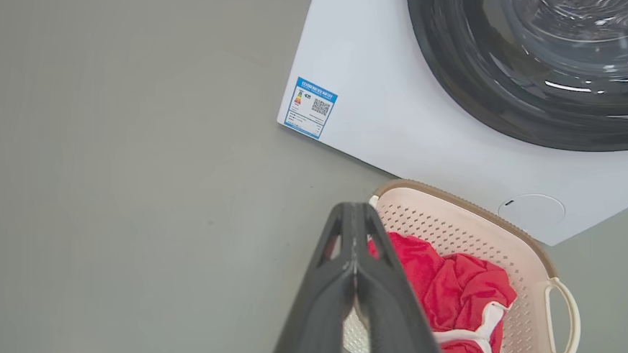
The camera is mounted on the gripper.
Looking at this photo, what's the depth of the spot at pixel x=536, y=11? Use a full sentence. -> The camera depth at the spot at pixel x=536, y=11 is 414 millimetres.
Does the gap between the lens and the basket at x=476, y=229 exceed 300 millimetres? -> Yes.
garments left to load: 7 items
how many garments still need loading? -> There are 7 items left to load.
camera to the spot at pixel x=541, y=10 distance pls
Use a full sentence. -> As far as I can tell, the spot at pixel x=541, y=10 is 413 millimetres from the camera.
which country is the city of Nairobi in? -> Kenya
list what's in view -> washing machine, laundry basket, red and white fabric, gripper, energy label
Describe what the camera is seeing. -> A gripper is held over a pale pink basket with red and white fabric in it, next to a white front-loading washing machine on a plain grey floor.
